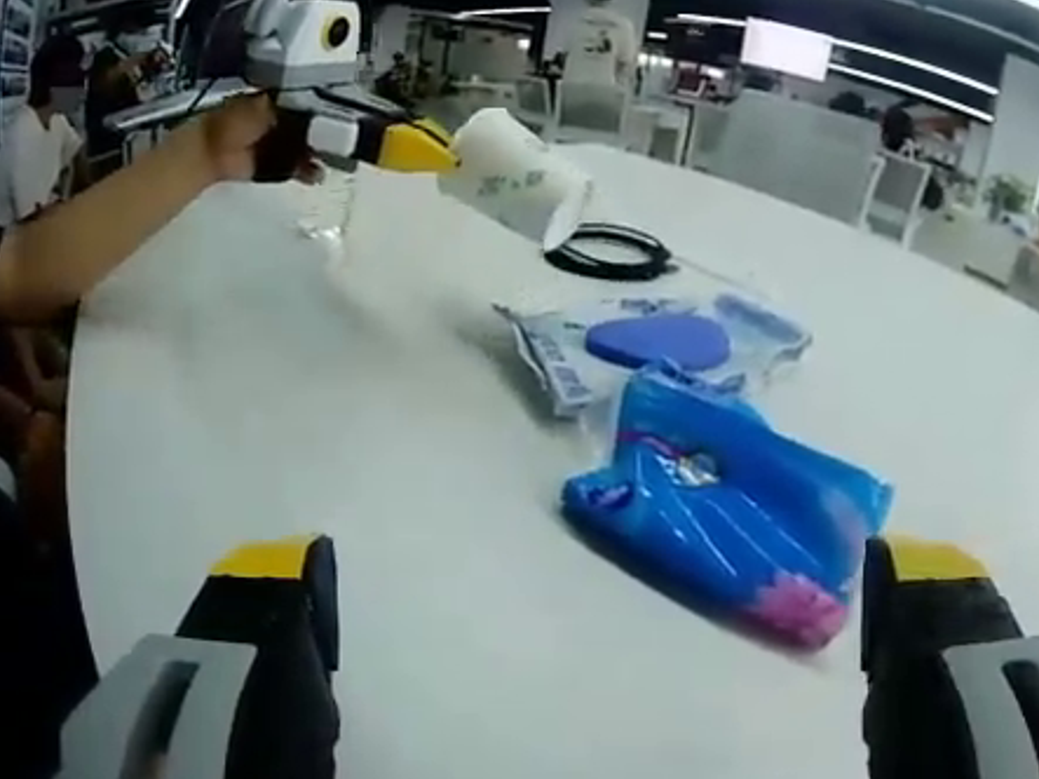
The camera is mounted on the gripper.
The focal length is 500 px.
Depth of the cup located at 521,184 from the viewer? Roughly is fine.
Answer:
285 mm
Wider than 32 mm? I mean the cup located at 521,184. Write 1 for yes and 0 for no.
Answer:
1
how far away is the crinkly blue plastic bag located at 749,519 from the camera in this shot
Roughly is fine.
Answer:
186 mm
